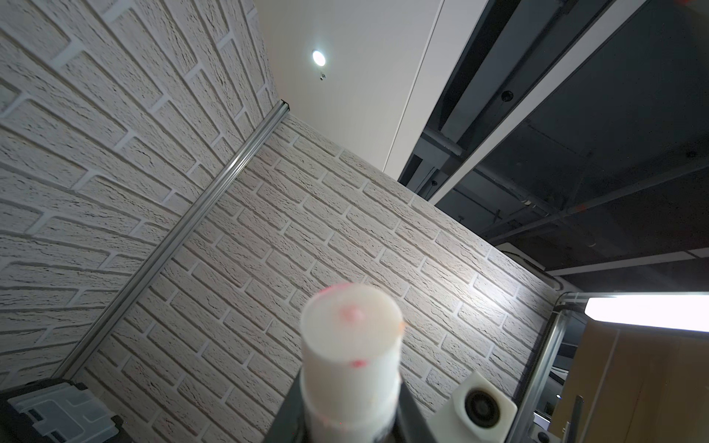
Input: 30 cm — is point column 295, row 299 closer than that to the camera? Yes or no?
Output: No
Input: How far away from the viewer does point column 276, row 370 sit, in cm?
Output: 62.8 cm
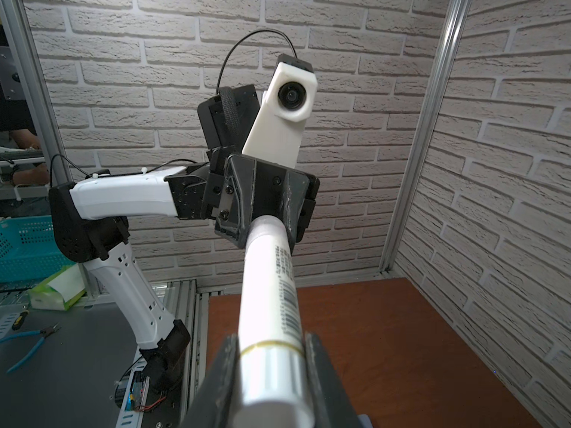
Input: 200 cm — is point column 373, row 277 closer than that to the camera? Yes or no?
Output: Yes
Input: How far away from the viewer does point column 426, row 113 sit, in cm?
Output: 79.4 cm
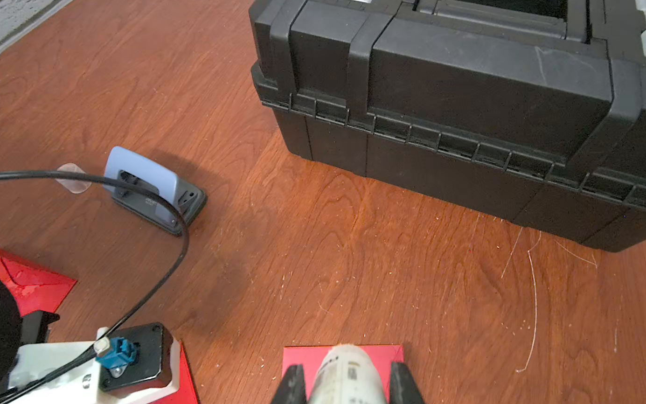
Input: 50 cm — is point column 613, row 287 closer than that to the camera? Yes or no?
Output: Yes
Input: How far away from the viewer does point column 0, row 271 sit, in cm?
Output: 36.1 cm
